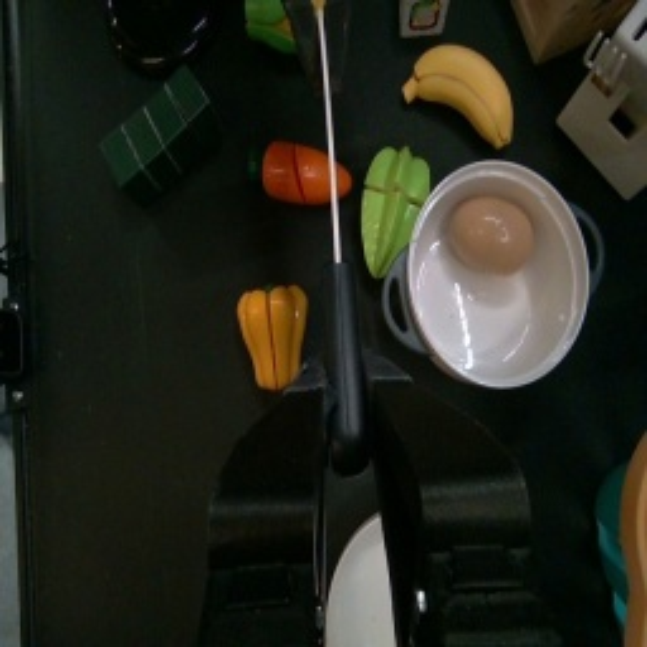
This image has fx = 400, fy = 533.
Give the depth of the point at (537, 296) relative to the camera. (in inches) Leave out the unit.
11.3
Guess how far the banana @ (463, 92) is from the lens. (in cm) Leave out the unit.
30.0
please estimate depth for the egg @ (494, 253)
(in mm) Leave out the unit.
280
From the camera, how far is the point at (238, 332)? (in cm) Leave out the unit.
30.4
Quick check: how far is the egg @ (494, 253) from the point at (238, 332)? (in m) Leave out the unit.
0.192
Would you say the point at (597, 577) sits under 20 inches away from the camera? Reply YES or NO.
YES.
